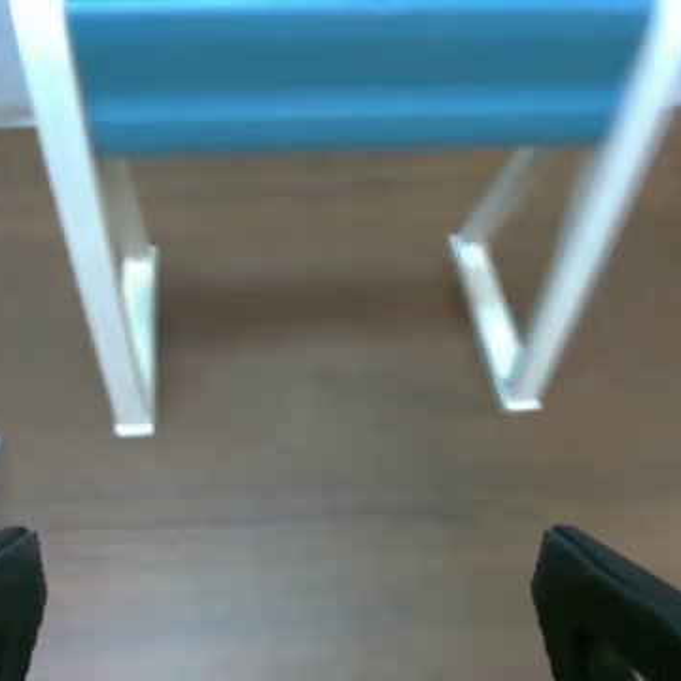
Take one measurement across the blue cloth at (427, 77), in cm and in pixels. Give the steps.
True size ≈ 25.0 cm
Edge pixels: (80, 77), (625, 77)
Apparent size = 625 − 80 = 545 px
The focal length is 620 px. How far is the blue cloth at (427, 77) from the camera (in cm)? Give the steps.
Depth = focal length × true size ÷ apparent size = 620 × 25.0 ÷ 545 = 28.4 cm
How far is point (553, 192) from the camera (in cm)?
59.1
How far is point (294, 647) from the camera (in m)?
0.377
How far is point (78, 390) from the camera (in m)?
0.460
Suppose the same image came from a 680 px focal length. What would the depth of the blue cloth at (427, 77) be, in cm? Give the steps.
Depth = focal length × true size ÷ apparent size = 680 × 25.0 ÷ 545 = 31.2 cm
